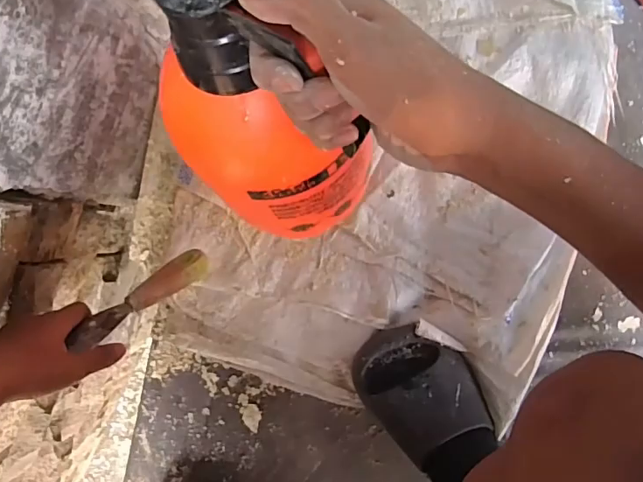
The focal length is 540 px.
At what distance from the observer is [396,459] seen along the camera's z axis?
23.59 inches

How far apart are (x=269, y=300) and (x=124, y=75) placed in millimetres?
281

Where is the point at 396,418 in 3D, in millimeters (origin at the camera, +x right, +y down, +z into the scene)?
(87, 182, 543)

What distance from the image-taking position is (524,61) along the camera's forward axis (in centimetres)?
52.3

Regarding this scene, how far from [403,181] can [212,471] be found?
0.387 meters

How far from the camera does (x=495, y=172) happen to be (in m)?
0.257

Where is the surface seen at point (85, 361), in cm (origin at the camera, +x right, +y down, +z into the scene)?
(-18.6, 10.1, 39.9)

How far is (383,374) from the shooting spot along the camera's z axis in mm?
554

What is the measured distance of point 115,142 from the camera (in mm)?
490

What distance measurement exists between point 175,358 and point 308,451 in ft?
0.620

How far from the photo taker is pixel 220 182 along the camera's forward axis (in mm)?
363

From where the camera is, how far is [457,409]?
1.767ft

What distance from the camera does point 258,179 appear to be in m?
0.350

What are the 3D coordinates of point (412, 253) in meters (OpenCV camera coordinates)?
(0.100, 0.014, 0.579)

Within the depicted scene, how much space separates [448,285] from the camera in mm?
568
